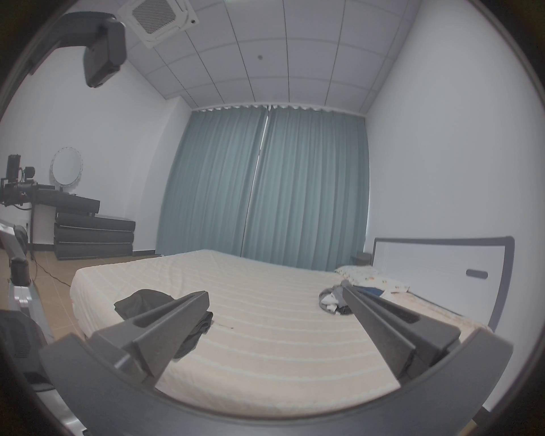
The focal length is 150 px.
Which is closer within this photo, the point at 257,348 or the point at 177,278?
the point at 257,348

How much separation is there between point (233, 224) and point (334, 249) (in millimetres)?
1462

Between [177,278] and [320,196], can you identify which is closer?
[177,278]

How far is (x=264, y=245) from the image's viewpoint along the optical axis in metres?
2.01

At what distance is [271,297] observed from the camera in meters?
0.76

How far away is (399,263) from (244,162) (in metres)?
2.31

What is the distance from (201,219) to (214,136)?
1457 millimetres

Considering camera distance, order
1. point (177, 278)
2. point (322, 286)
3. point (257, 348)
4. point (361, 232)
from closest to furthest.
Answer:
point (257, 348) < point (177, 278) < point (322, 286) < point (361, 232)

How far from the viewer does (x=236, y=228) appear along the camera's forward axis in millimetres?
2073

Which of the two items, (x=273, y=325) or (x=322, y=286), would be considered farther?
(x=322, y=286)

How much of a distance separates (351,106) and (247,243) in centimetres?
274.8

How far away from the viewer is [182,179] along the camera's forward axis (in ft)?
7.43

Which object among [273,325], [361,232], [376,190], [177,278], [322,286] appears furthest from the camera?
[361,232]

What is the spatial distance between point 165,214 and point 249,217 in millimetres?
1564

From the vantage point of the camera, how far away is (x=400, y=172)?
1.20 meters

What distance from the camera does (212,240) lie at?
6.881ft

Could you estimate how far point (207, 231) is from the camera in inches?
83.42

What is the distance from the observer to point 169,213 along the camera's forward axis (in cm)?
222.4

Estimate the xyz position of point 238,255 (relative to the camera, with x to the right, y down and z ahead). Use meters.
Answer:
(-0.487, 0.534, 2.028)

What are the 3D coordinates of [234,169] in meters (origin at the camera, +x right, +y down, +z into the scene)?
(-0.586, -0.759, 2.171)

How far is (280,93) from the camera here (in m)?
1.95

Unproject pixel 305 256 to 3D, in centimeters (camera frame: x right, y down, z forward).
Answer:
(45.3, 51.9, 192.9)

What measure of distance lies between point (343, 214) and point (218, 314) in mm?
1915
